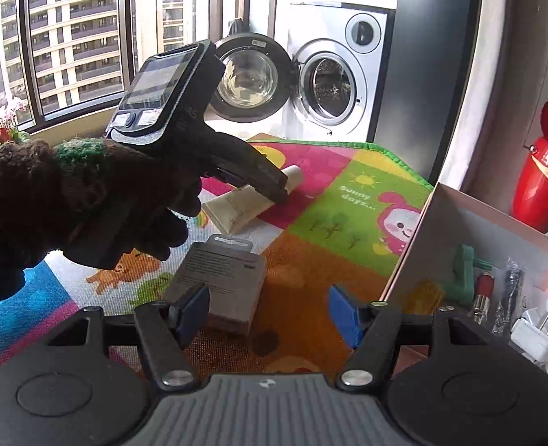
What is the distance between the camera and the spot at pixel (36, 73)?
130.9 centimetres
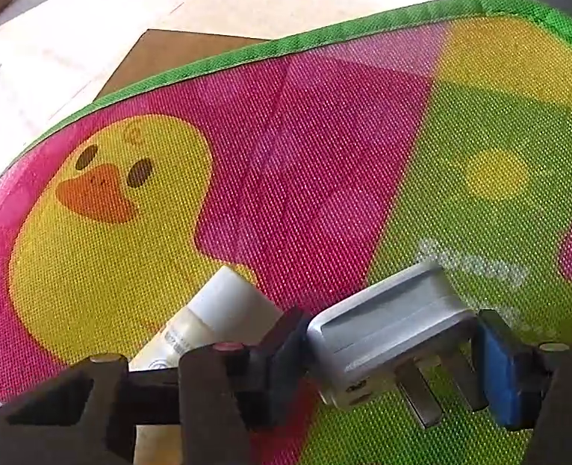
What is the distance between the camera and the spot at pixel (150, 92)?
26.9 centimetres
